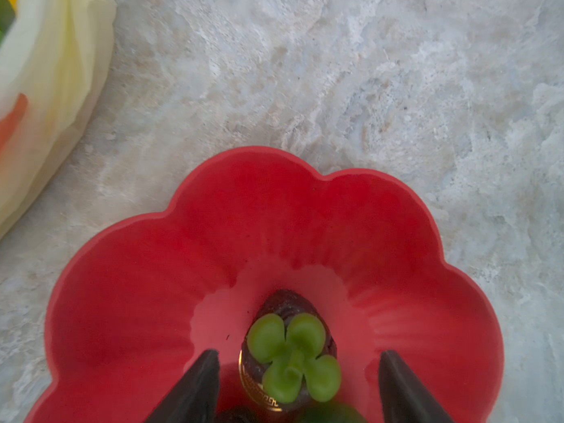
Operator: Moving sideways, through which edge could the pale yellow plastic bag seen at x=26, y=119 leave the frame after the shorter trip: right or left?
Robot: left
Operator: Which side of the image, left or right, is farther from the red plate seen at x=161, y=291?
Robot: right
